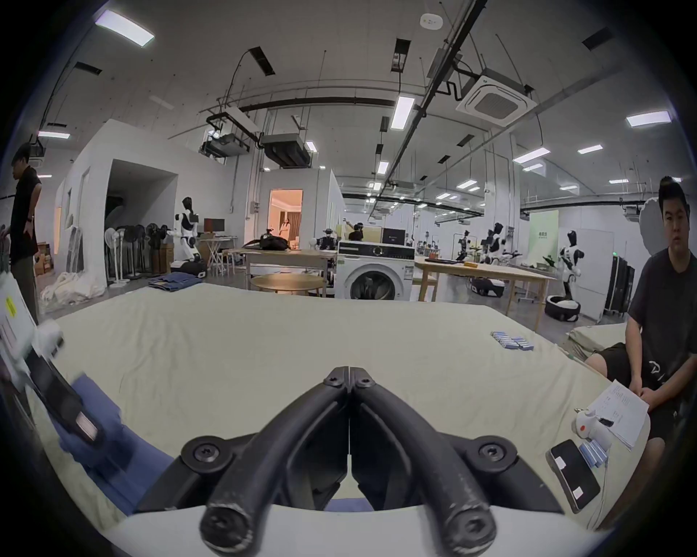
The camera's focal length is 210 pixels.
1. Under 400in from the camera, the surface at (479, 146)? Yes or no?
yes
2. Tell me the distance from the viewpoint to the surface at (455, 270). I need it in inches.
59.6in
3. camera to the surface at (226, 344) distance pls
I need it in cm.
47.6cm
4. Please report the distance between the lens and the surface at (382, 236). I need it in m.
7.784m
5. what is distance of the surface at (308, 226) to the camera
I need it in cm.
634.1cm
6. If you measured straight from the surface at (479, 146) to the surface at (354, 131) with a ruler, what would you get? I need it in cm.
453.4cm
